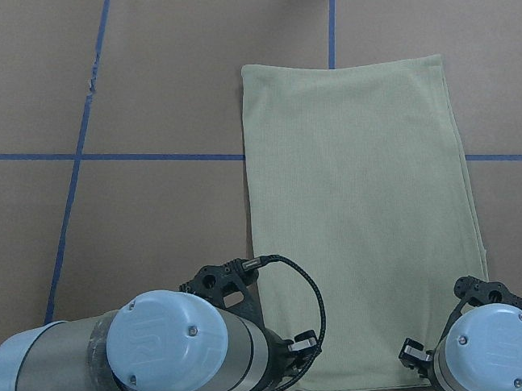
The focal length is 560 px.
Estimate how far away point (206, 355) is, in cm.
41.4
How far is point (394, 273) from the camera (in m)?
0.83
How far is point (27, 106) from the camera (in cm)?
93.1
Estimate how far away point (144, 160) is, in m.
0.89
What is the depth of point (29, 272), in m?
0.82
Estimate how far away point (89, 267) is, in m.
0.83
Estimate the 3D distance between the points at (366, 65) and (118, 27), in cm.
43.8
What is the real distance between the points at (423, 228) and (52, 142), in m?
0.60
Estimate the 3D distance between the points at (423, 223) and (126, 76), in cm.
55.1
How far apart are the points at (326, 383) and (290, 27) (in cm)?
60.6
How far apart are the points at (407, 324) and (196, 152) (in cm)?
42.5
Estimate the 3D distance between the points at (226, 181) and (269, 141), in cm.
9.3
